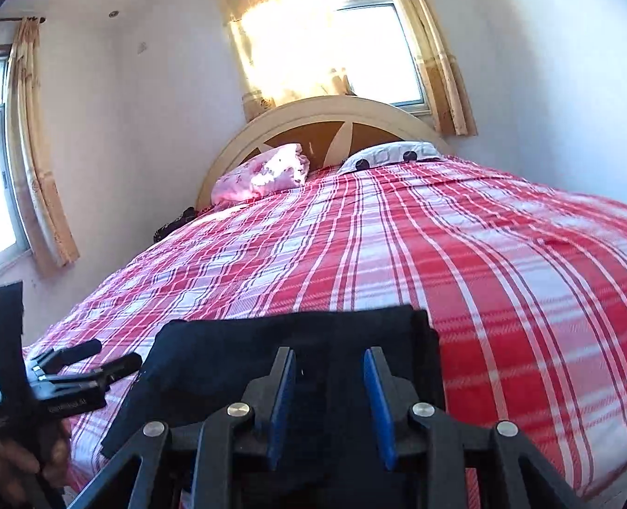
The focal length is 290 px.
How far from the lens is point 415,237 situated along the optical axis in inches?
17.01

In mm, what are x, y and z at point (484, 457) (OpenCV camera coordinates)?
(47, 55, 53)

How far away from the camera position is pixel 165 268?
2.338 feet

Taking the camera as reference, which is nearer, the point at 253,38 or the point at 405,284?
the point at 405,284

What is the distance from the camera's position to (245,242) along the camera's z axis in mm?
716

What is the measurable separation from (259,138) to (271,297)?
181.8 cm

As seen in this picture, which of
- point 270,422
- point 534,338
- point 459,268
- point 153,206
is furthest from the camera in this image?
point 153,206

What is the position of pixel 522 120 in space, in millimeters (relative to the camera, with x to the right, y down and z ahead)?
(1515, -1045, 1516)

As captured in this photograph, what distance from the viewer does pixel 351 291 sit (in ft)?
0.969

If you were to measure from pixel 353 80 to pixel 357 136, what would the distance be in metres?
0.452

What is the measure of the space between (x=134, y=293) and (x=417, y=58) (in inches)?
81.30

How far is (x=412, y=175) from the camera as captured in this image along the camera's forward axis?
1.114 m

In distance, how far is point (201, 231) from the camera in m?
1.127

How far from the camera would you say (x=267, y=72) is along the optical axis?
173.5 centimetres

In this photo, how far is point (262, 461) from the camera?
0.059 metres

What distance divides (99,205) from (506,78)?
3.162 meters

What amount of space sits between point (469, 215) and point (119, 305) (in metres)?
0.797

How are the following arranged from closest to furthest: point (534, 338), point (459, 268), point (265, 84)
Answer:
1. point (534, 338)
2. point (459, 268)
3. point (265, 84)

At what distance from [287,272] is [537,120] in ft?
6.790

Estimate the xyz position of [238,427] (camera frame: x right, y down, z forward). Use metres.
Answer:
(-0.021, 0.046, 0.065)

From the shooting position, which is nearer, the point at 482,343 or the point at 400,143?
the point at 482,343

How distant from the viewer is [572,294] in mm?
180
